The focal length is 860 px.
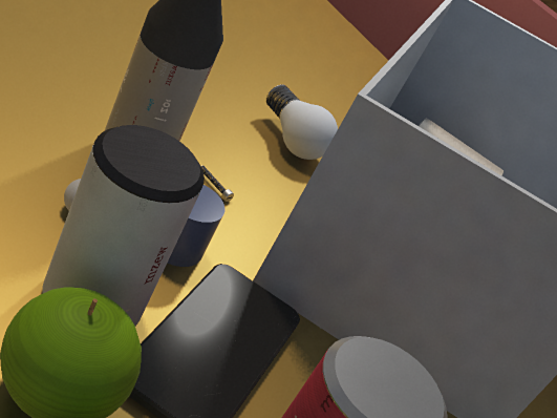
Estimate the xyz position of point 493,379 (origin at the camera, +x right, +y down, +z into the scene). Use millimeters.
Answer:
(143, 114, 586)

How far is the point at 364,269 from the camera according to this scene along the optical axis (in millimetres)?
587

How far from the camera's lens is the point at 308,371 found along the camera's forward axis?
0.582m

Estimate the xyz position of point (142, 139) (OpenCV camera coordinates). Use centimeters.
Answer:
(-7.8, -4.0, 48.6)

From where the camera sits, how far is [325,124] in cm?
76.3

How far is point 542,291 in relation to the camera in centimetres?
54.6

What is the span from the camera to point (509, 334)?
0.567 m

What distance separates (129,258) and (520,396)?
11.11 inches

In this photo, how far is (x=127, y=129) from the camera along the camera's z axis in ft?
1.600

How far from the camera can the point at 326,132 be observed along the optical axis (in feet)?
2.504

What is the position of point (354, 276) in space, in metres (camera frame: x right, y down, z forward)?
(0.051, 0.046, 0.592)

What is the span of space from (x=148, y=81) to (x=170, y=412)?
0.243 m

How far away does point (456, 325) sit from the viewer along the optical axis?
57.9 centimetres

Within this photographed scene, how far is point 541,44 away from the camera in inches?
30.43
